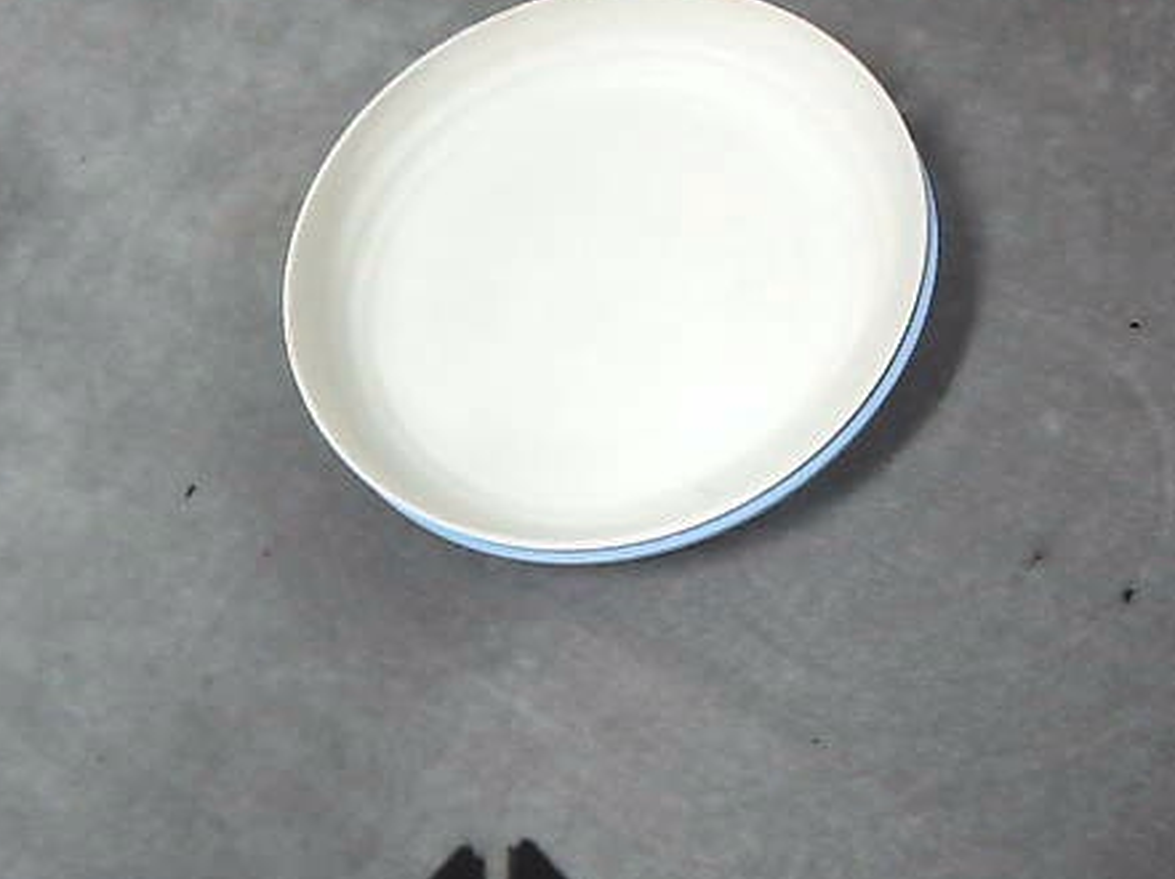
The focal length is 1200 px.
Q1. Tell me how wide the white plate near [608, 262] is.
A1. 20.2 cm, roughly.

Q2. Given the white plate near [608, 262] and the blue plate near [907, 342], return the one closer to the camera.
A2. Should be the blue plate.

